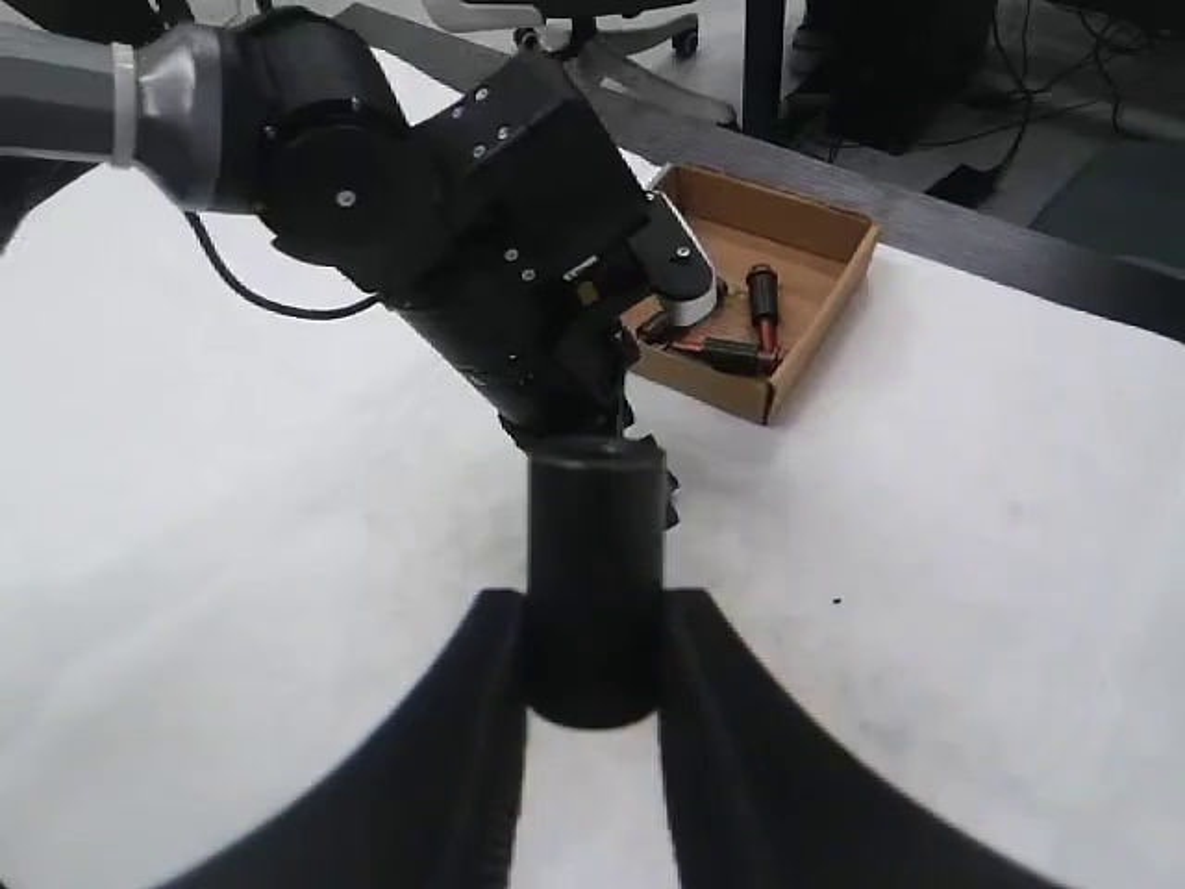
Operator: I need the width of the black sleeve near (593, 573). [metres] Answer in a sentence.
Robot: The width across the black sleeve near (593, 573) works out to 0.017 m.
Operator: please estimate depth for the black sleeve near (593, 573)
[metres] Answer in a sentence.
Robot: The range from the camera to the black sleeve near (593, 573) is 0.112 m.
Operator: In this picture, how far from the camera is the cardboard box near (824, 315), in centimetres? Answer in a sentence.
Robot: The camera is separated from the cardboard box near (824, 315) by 54.0 cm.
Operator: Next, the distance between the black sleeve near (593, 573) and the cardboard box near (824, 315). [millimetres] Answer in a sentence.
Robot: Measured in 3D, the distance from the black sleeve near (593, 573) to the cardboard box near (824, 315) is 455 mm.
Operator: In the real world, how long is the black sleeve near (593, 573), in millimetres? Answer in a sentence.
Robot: From one end to the other, the black sleeve near (593, 573) is roughly 36 mm.
